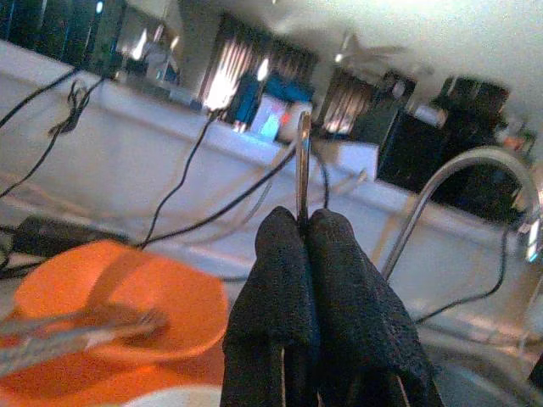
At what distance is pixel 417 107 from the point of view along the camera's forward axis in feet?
2.194

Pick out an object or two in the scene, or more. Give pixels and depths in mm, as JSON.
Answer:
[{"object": "fork", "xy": [99, 334], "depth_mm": 249}]

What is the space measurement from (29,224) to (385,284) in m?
0.511

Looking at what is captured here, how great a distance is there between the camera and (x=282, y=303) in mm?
61

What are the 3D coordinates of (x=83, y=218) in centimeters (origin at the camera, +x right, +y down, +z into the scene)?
(-26.2, 2.4, 47.7)

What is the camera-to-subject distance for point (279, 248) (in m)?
0.075

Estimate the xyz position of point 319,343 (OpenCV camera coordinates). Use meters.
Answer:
(0.009, 0.026, 0.061)

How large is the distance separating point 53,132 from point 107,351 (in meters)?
0.269

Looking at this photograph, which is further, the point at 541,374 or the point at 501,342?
the point at 501,342

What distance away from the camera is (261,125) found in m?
0.544

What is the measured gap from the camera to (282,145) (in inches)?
20.32

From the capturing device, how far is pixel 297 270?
0.068 metres

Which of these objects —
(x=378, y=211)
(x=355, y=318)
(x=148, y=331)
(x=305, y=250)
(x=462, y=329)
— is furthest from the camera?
(x=462, y=329)

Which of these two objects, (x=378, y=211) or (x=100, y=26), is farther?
(x=378, y=211)

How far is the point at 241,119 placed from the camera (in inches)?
21.45

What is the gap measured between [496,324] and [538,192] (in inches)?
18.11

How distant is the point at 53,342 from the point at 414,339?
232 millimetres

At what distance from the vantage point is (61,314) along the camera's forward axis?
28.2 centimetres
